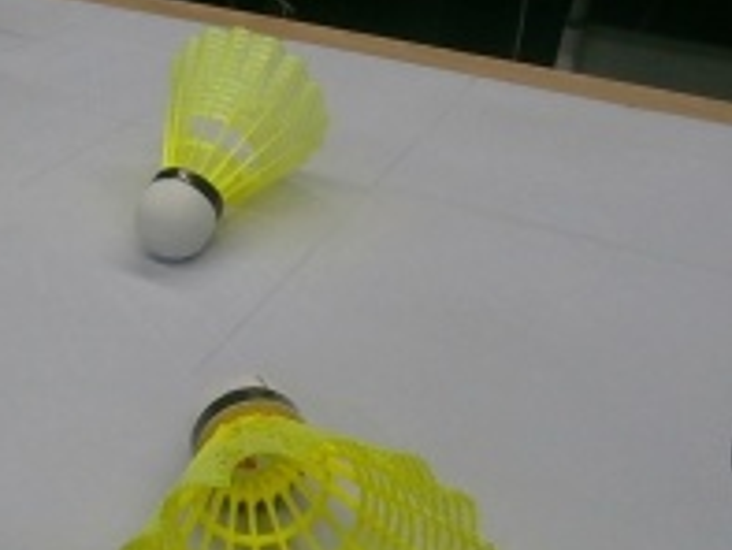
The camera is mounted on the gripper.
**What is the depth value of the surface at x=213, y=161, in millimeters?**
271 millimeters

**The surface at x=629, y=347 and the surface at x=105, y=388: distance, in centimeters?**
15.6 centimeters

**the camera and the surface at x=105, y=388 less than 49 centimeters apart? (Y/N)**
Y

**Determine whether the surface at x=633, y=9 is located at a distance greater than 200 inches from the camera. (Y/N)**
N

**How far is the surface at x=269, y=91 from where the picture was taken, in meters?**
0.282 meters

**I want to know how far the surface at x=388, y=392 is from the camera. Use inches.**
8.9 inches

